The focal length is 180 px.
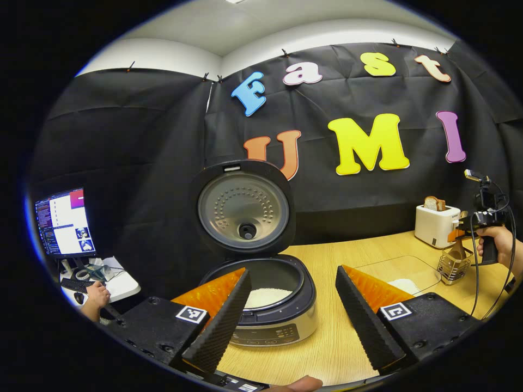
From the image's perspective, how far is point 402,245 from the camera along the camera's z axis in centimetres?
47.6

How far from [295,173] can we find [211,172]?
0.54 meters

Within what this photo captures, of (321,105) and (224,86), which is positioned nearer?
(321,105)

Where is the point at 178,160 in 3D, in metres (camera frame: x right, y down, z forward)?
(-0.464, -0.215, 0.864)

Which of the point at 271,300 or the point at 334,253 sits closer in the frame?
the point at 271,300

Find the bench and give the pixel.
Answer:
(339,348)

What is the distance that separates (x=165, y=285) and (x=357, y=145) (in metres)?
1.23

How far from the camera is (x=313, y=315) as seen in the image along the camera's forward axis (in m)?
0.19

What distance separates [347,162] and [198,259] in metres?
0.95

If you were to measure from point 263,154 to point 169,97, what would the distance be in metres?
0.74

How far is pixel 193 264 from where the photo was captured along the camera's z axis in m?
0.85

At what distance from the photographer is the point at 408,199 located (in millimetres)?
538

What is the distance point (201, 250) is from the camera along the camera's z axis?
0.90m

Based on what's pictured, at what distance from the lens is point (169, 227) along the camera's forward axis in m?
0.80

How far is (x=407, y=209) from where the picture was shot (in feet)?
1.81

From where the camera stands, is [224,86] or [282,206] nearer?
[282,206]

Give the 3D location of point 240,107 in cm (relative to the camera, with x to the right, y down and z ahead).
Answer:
(-14.7, -58.4, 89.3)

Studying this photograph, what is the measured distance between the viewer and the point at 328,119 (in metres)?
0.67
